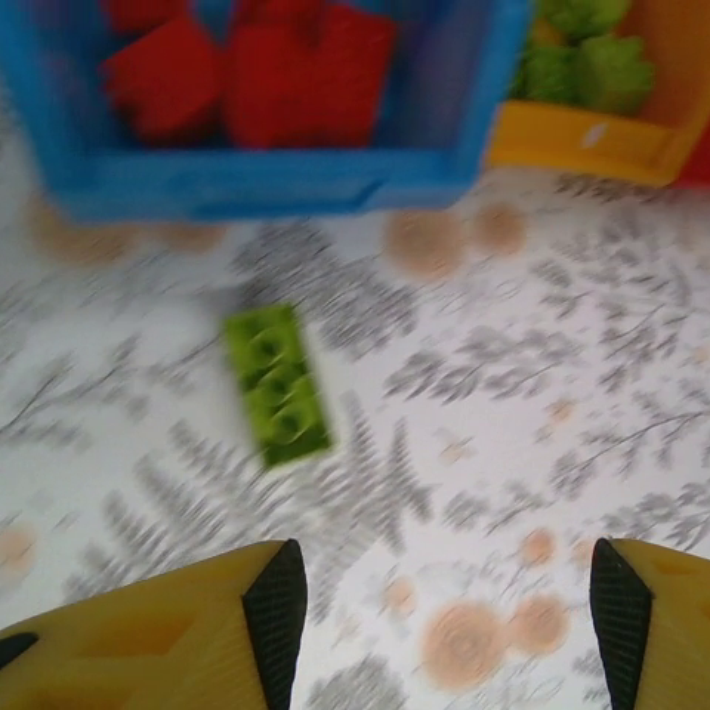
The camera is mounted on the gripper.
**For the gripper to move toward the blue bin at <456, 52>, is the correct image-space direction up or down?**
Up

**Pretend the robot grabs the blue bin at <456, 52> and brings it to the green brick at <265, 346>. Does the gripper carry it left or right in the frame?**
Left

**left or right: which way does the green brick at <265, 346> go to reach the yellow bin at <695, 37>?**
Right

